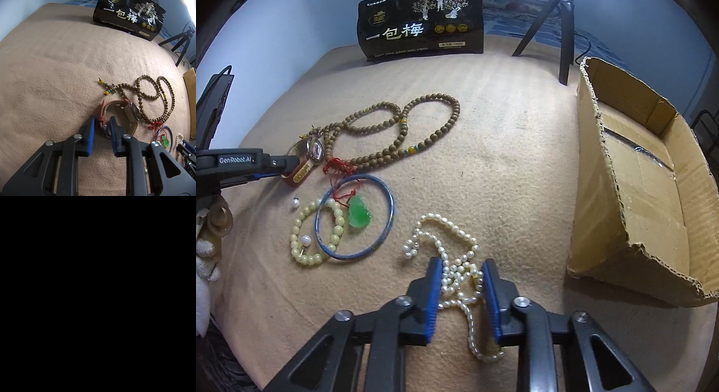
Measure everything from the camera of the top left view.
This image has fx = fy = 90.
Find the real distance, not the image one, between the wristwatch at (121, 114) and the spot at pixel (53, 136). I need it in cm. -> 10.2 cm.
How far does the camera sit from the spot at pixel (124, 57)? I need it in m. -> 0.185 m.
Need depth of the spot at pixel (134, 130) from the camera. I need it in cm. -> 12.0 cm.
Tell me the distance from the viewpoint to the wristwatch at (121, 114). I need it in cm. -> 13.6 cm.
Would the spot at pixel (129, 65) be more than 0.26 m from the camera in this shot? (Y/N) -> N.
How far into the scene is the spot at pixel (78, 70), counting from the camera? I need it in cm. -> 14.7 cm.
